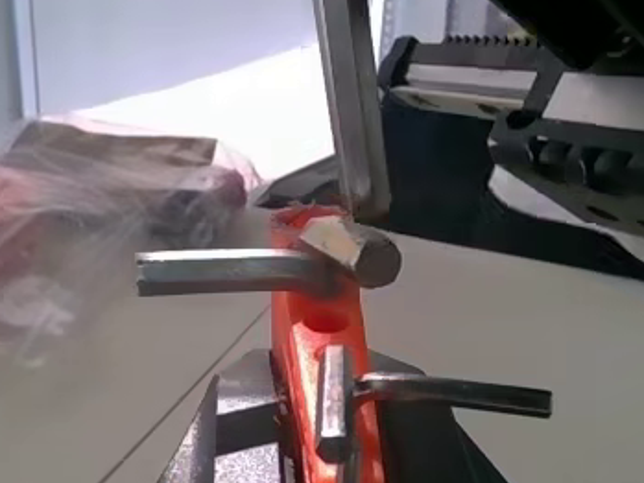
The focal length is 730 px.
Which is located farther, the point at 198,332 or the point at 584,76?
the point at 198,332

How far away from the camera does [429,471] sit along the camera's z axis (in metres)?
0.068

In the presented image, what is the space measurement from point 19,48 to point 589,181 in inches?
40.74

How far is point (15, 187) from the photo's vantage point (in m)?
0.540

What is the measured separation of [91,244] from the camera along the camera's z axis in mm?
540

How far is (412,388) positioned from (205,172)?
1.948ft

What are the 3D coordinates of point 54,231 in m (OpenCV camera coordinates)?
(-0.196, -0.008, 0.523)

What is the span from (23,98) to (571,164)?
103.6 cm

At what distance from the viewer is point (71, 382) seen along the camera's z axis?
1.359 feet

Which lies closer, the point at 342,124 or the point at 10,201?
the point at 342,124

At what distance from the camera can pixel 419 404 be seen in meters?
0.076

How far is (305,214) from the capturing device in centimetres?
9.5

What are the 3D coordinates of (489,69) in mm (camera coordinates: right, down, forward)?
(28, -29, 132)

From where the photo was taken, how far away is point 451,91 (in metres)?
0.141

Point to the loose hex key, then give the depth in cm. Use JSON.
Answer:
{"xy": [333, 54], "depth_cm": 7.9}

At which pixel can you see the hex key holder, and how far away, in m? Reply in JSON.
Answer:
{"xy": [320, 332], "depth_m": 0.080}

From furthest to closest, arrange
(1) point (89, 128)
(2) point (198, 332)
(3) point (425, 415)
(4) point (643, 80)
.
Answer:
(1) point (89, 128) → (2) point (198, 332) → (4) point (643, 80) → (3) point (425, 415)

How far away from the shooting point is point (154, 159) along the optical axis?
67.2 cm
